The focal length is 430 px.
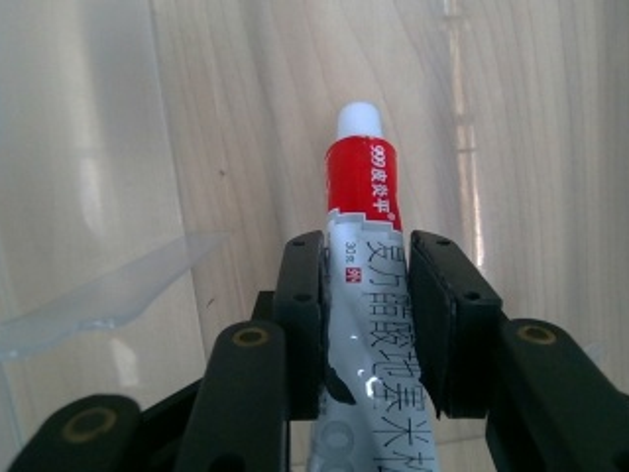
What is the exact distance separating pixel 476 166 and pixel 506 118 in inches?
0.74

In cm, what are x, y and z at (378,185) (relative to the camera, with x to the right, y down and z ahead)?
(1.5, -1.2, 10.2)

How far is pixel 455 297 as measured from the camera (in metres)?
0.074

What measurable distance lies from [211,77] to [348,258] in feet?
0.278

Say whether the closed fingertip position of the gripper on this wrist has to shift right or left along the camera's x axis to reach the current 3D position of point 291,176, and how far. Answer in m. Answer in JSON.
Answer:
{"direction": "left", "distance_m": 0.021}

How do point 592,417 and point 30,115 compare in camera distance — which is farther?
point 30,115

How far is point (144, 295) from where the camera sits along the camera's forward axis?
0.152 metres

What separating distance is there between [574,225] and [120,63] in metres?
0.167

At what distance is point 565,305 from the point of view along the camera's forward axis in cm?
15.7

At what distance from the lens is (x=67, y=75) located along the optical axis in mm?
140

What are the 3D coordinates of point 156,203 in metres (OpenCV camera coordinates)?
(-0.054, -0.011, 0.147)

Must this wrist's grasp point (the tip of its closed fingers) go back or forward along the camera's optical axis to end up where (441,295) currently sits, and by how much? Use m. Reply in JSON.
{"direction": "back", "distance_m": 0.034}

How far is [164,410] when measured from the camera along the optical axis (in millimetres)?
64

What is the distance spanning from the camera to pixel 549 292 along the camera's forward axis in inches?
6.15

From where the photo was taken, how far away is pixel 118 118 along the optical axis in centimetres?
14.2

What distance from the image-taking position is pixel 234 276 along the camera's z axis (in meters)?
0.152

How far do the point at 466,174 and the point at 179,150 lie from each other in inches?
3.90

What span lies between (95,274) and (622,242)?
19.1 cm

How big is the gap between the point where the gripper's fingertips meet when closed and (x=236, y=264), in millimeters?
56

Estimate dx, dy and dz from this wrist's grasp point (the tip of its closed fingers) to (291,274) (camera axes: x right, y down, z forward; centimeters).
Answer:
(-1.8, -0.1, -2.7)

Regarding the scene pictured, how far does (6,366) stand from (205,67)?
0.413 feet

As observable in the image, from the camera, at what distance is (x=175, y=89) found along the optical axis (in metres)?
0.141

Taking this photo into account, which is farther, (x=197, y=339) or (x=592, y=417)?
(x=197, y=339)

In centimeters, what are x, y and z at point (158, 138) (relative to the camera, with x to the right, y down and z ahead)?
(-5.2, -3.2, 14.4)
